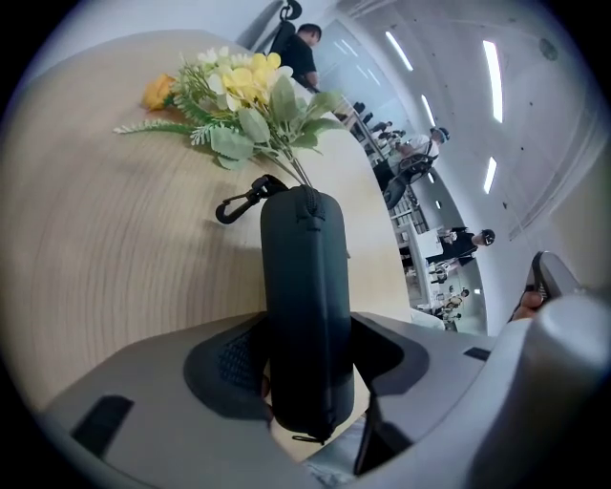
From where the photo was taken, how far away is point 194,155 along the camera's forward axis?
0.099 m

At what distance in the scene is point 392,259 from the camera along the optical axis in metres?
0.395

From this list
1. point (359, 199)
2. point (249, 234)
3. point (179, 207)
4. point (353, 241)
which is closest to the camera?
point (179, 207)

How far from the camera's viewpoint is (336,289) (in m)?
0.088

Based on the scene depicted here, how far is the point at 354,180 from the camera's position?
1.225 ft

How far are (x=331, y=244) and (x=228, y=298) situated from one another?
81mm

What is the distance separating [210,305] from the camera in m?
0.081

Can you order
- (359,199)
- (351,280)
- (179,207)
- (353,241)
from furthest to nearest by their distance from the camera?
(359,199) > (353,241) > (351,280) > (179,207)

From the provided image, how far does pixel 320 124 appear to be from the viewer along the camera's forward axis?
11.2 centimetres

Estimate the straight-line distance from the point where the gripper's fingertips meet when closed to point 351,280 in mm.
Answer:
114

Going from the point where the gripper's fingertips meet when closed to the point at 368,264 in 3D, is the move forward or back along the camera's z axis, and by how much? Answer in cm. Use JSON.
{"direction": "forward", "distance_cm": 15.5}

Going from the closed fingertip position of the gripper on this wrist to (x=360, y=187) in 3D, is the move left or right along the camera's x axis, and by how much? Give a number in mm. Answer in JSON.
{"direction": "right", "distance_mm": 146}

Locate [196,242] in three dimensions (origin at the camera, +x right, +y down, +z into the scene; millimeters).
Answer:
(-77, 0, 87)

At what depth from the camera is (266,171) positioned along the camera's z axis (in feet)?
0.503

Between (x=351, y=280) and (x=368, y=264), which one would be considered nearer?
(x=351, y=280)

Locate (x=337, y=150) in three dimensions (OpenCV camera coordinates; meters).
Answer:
(0.088, -0.263, 0.370)

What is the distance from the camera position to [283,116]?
0.367ft

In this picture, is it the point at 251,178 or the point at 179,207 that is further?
the point at 251,178

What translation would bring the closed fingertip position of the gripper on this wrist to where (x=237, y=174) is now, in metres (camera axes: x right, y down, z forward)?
(-0.076, -0.119, 0.016)

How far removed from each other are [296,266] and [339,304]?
0.122 ft

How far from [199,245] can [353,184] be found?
365 millimetres

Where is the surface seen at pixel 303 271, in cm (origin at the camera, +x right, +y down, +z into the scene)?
(-0.2, 1.8, 8.5)

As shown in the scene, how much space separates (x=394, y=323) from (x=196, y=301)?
0.127 metres

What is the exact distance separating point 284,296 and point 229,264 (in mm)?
49

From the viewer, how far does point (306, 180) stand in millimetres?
158

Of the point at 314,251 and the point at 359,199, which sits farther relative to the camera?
the point at 359,199
